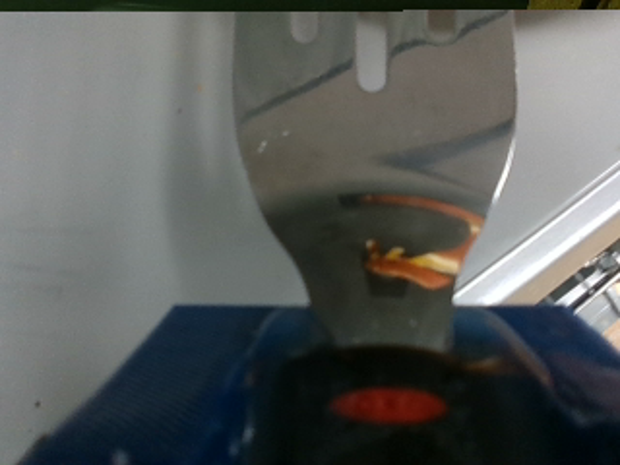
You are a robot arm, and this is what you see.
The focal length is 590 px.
I'd like to know the distance between pixel [126, 343] and pixel [53, 328]. Answer in centimeters. Reply in plain English. The distance of pixel [126, 343] from pixel [53, 328] is about 1.9 cm.
What is the distance between the camera and pixel [126, 343] in centimeters? Reply in plain English. The camera sees pixel [126, 343] at a depth of 14.9 cm.
I'd like the distance from the camera to pixel [148, 88]. Answer in centimeters. Reply in plain English. Relative to the camera, pixel [148, 88] sits at a depth of 16.9 cm.
